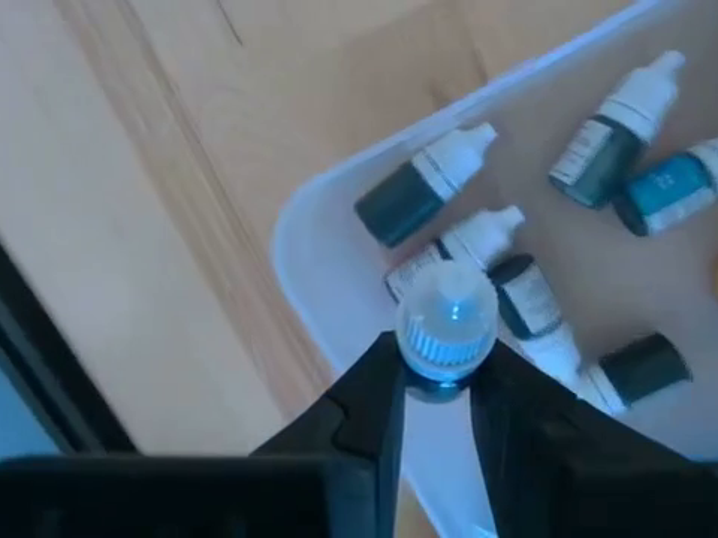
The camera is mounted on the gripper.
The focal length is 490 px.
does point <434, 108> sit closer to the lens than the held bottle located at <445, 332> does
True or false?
false

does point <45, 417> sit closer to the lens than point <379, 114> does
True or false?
false

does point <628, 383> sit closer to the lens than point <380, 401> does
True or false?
false

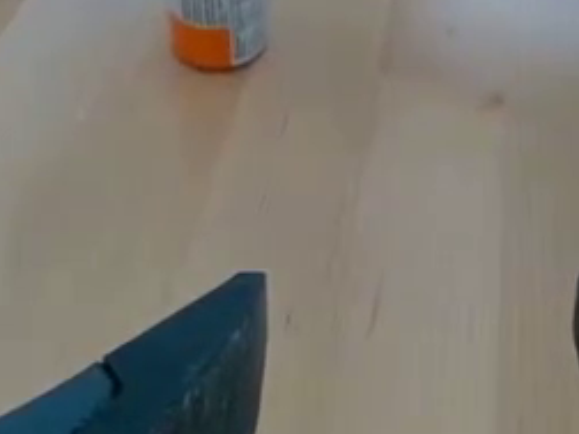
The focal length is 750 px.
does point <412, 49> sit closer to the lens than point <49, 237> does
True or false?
false

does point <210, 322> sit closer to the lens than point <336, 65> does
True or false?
true

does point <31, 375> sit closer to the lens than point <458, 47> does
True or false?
true

